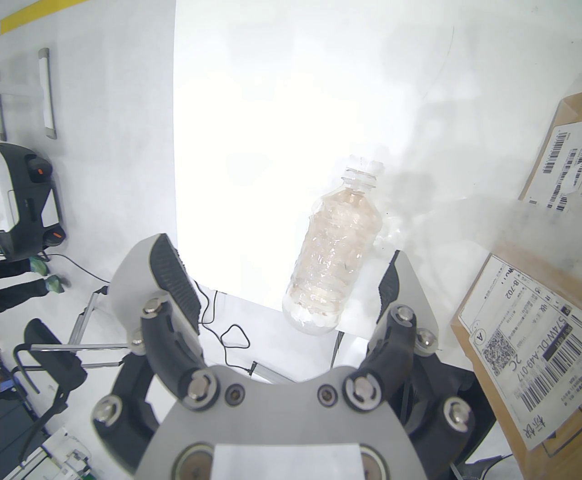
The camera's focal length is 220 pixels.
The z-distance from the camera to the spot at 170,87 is 0.898 m.
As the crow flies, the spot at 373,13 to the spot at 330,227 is 0.194 m.
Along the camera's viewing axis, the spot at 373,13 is 0.173 m out.
